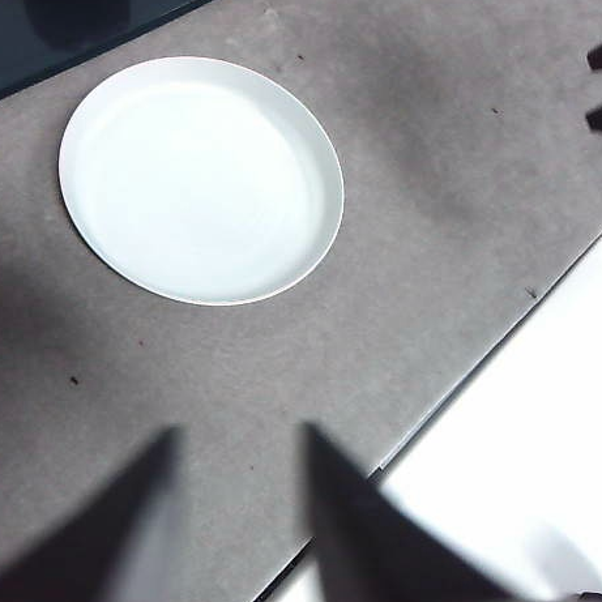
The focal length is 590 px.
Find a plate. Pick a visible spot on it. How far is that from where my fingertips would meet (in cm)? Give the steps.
Where the fingertips would meet: at (247, 439), depth ≈ 12.3 cm
Plate: at (201, 178), depth ≈ 40.2 cm
Forward = object depth − fingertip depth = 40.2 − 12.3 = 27.9 cm
Right of the fingertips ≈ -2.9 cm
Down from the fingertips ≈ -11.1 cm
Distance = √(forward² + right² + down²) = √(27.9² + (-2.9)² + (-11.1)²) = 30.2 cm
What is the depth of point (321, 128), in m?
0.416
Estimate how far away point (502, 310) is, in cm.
41.9
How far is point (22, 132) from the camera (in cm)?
38.9
